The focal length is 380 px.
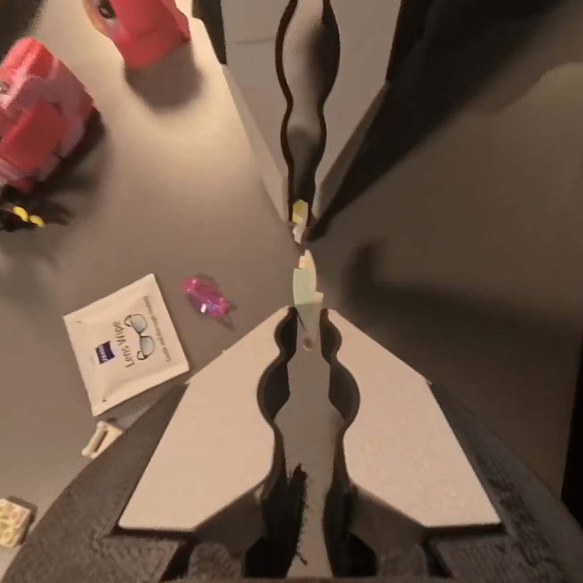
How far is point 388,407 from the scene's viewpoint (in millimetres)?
84

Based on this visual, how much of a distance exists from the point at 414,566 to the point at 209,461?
1.64 inches

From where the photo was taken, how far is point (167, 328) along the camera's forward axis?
18.5cm

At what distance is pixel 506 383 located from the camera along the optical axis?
0.498ft

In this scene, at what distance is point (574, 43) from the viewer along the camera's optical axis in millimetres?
202

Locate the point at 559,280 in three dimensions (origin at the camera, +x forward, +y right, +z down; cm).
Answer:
(16.3, 11.9, -0.4)

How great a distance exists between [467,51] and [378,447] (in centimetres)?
21.9

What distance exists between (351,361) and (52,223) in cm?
19.3

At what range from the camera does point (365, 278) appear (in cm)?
17.9

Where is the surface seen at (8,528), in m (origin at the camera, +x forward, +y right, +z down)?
(0.162, -0.127, 0.108)

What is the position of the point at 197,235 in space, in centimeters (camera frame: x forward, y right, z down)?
(20.2, -4.7, -2.6)

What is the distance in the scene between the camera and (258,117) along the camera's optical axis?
6.39 inches

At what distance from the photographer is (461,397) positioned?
6.01 inches

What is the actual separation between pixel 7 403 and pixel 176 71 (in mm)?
199

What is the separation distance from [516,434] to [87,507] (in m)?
0.154

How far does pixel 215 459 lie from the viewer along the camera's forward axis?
2.84 inches

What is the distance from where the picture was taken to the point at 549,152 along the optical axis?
18.5 centimetres
